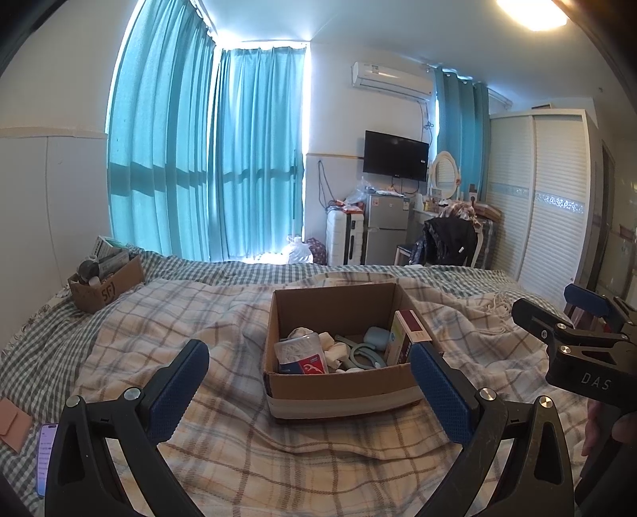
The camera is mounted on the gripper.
What depth would a depth sensor at the camera report for the spot at pixel 430,215?
208 cm.

How far off is the spot at pixel 133,267 from whoever took this picture?
57 cm.

What's the depth of the spot at pixel 215,256 in this frame?
244 cm.

What's the front-to-back distance from the spot at pixel 159,109 to the spot at pixel 279,245, relative to the camera?
159 cm.

